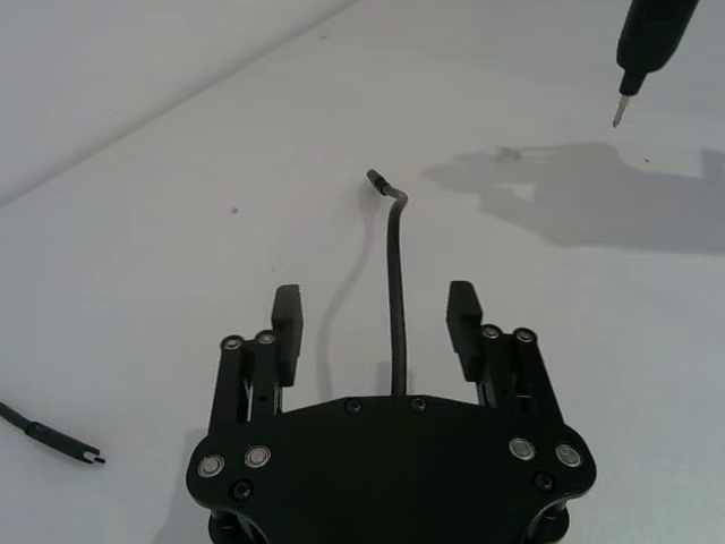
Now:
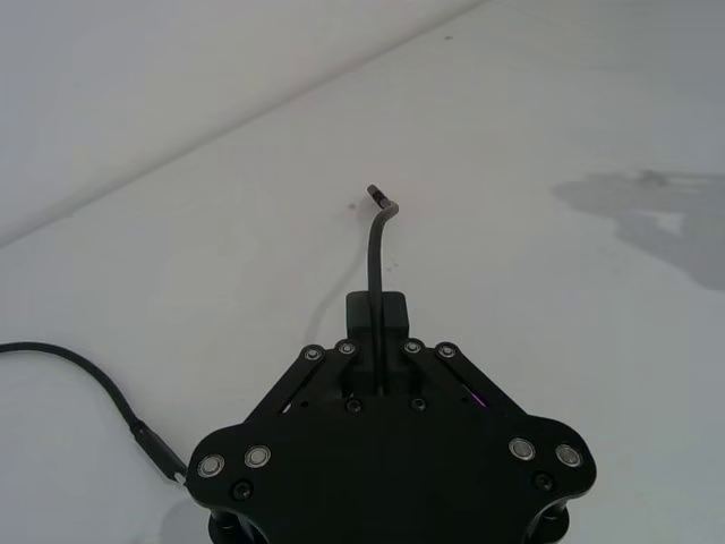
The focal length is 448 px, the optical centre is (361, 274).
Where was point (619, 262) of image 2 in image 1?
[485, 231]
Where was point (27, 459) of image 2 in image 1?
out of view
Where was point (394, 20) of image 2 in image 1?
[269, 20]
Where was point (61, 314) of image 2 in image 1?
out of view
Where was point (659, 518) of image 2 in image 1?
hidden
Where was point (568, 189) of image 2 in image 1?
[439, 170]
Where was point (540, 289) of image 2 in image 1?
[419, 263]
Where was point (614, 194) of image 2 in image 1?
[479, 171]
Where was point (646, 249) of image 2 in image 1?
[507, 217]
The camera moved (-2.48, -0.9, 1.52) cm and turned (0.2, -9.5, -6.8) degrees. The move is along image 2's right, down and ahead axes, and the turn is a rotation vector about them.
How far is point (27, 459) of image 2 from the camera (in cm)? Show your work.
In image 1: out of view, so can't triangulate
Depth by eye ≈ 25.2 cm
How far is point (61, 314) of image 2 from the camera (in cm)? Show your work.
In image 1: out of view, so can't triangulate
Depth by eye ≈ 32.9 cm
